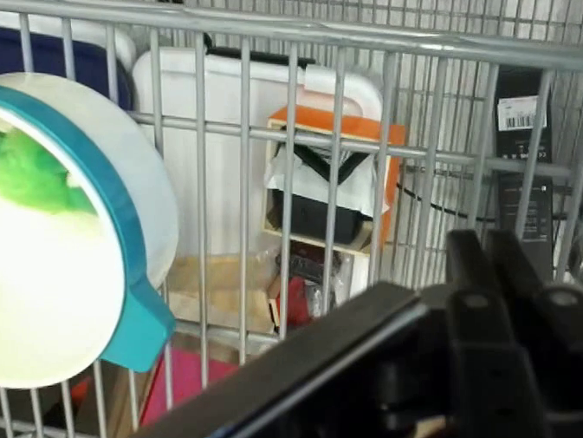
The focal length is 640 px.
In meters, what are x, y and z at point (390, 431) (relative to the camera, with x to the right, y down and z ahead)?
(0.019, 0.041, 0.121)

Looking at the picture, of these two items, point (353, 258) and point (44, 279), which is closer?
point (44, 279)

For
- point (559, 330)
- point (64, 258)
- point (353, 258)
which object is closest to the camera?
point (559, 330)

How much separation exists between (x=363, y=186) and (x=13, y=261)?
396 mm

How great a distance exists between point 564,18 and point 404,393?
0.89m

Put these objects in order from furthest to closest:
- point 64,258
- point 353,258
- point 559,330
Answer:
point 353,258 > point 64,258 > point 559,330

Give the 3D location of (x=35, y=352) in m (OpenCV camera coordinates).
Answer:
(-0.107, 0.057, 0.288)

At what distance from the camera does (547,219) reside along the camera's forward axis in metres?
0.77

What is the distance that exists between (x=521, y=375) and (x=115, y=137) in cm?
20.9

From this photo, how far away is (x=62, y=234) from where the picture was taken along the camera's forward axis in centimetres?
30.3

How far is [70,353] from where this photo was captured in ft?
0.91

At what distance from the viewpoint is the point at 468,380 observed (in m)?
0.09

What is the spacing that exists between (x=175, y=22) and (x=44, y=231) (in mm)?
112

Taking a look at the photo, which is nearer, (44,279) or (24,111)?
(24,111)

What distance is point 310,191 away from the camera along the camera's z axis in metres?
0.66

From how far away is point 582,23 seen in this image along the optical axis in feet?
2.81

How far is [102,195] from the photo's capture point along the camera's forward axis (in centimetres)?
24.0

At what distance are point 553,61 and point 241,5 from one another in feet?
2.71

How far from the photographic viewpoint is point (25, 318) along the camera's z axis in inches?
12.04

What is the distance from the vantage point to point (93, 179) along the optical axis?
0.24m

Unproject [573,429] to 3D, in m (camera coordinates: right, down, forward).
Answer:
(0.042, 0.031, 0.090)

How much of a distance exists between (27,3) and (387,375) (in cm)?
24.6

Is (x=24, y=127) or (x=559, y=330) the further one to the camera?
(x=24, y=127)
